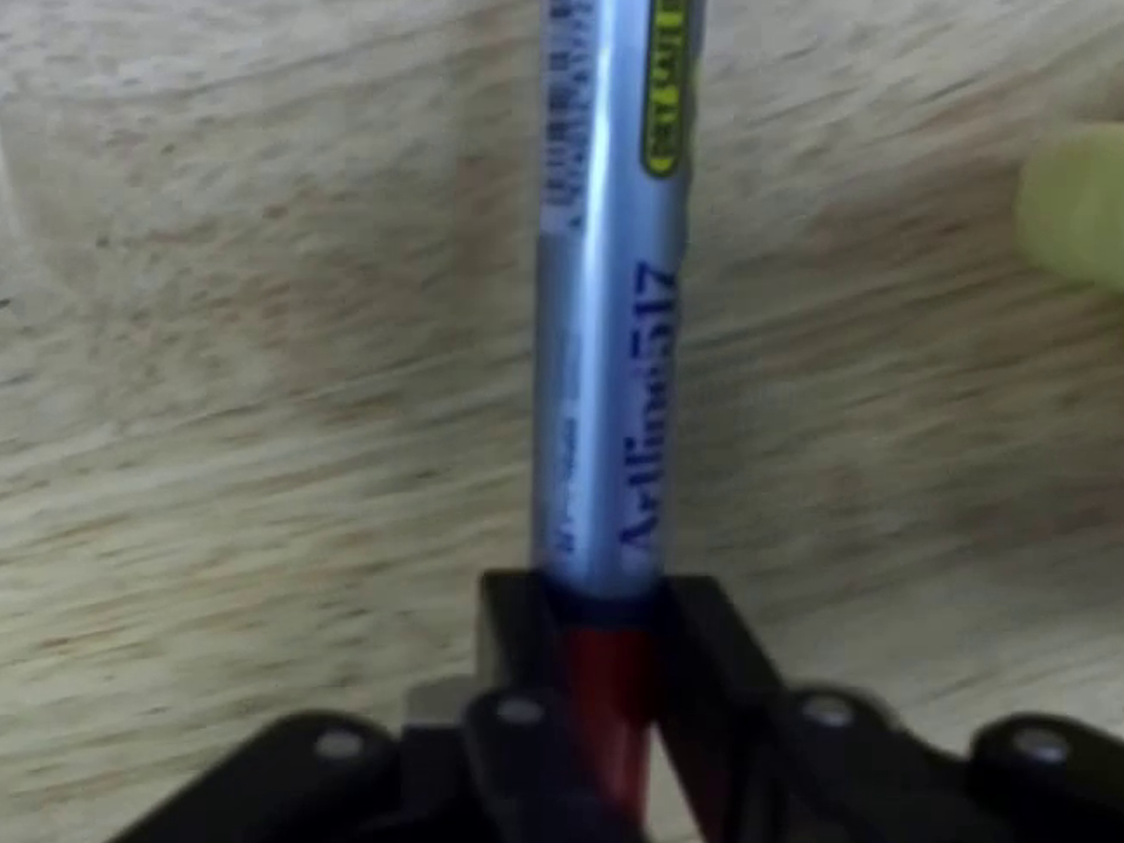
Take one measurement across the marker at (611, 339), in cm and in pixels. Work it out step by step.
True span ≈ 1.6 cm
Opposite edges: (537, 336), (674, 343)
Span in pixels = sqrt((674 - 537)^2 + (343 - 336)^2) = 137 px
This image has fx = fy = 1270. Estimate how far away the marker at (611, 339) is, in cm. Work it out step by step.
Depth = focal length * true span / span in pixels = 1270 * 1.6 / 137 = 14.8 cm
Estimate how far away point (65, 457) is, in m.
0.195
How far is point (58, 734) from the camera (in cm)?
21.3
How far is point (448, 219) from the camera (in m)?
0.184
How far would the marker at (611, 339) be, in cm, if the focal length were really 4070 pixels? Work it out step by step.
Depth = focal length * true span / span in pixels = 4070 * 1.6 / 137 = 47.5 cm
